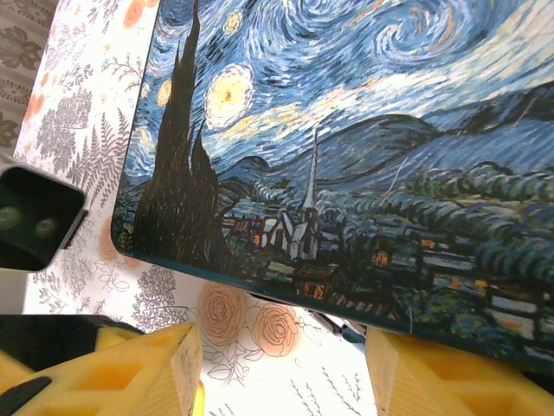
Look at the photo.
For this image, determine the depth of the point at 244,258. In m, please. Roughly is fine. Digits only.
0.10
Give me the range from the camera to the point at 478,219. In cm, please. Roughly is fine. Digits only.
6
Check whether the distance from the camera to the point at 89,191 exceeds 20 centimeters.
yep
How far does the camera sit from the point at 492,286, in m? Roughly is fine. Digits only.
0.06
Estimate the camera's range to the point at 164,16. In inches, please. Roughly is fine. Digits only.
6
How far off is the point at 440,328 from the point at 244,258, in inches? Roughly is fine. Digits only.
2
